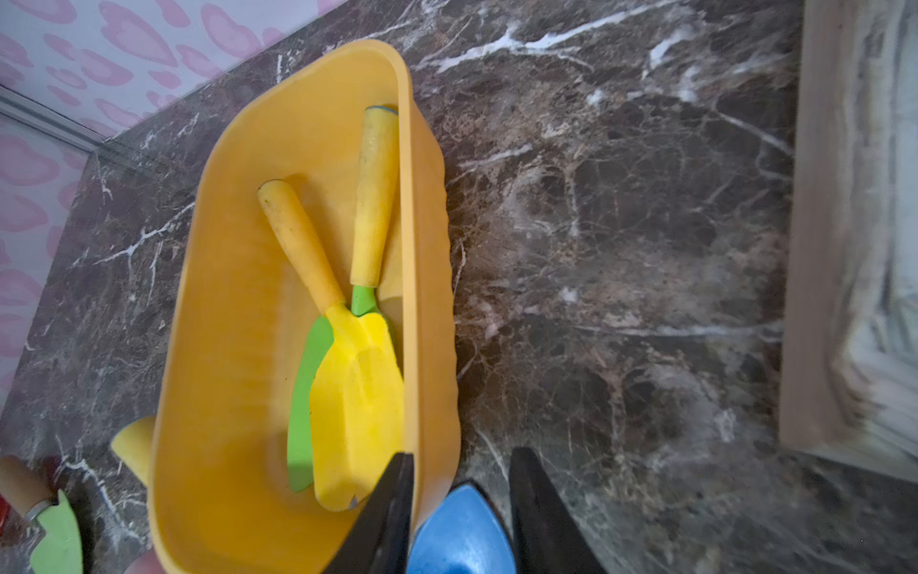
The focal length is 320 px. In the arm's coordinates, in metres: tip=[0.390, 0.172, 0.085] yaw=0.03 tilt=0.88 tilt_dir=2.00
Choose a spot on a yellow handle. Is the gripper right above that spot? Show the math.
Yellow handle: pixel (278, 200)
Going straight down, the gripper lands at: (519, 445)
Error right in the image ≈ -0.143 m
Error up in the image ≈ 0.138 m
Image right, in the arm's axes = (cos(yaw), sin(yaw)) = (cos(0.03), sin(0.03)) = (1.000, 0.030)
Image up, in the arm's axes = (-sin(yaw), cos(yaw)) = (-0.030, 1.000)
Move = error right × image right + error up × image up = -0.143 × (1.000, 0.030) + 0.138 × (-0.030, 1.000) = (-0.147, 0.134) m
Target = tip + move = (0.390, 0.172) + (-0.147, 0.134) = (0.243, 0.306) m
Length of the move = √((-0.147)² + 0.134²) = 0.199 m
Lined up (within 0.02 m)? 0.199 ≥ 0.02, so no
